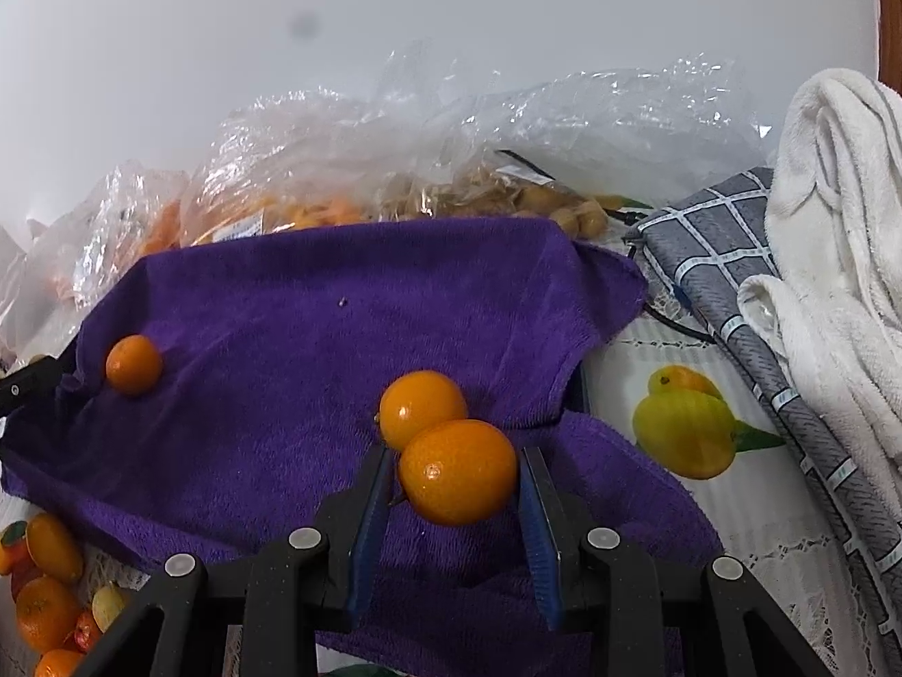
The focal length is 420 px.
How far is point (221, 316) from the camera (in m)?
0.254
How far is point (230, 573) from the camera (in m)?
0.067
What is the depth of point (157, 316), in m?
0.266
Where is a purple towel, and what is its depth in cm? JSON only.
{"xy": [283, 338], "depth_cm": 22.8}
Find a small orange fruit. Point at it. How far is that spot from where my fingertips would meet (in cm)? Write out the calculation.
Where the fingertips would meet: pixel (457, 467), depth ≈ 12.9 cm
Small orange fruit: pixel (458, 471), depth ≈ 10.4 cm
Forward = object depth - fingertip depth = 10.4 - 12.9 = -2.5 cm
Right of the fingertips ≈ 0.0 cm
Down from the fingertips ≈ -0.6 cm
Total distance = √(forward² + right² + down²) = √((-2.5)² + 0.0² + (-0.6)²) = 2.6 cm
